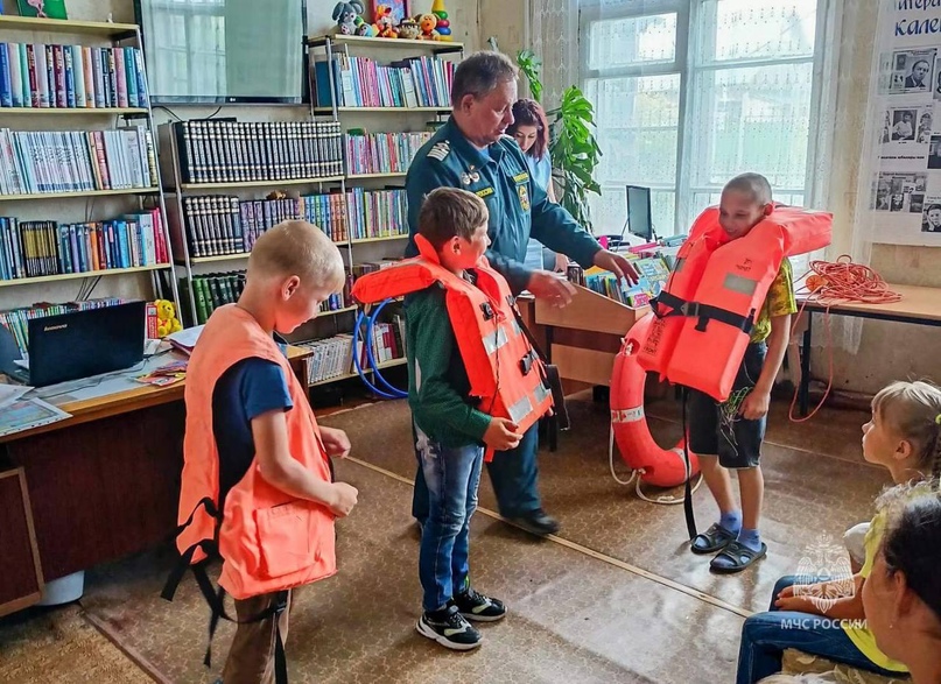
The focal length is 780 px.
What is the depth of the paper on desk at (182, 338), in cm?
278.5
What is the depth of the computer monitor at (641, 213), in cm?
448.8
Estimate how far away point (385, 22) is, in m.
4.777
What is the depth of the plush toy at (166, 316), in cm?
398.4
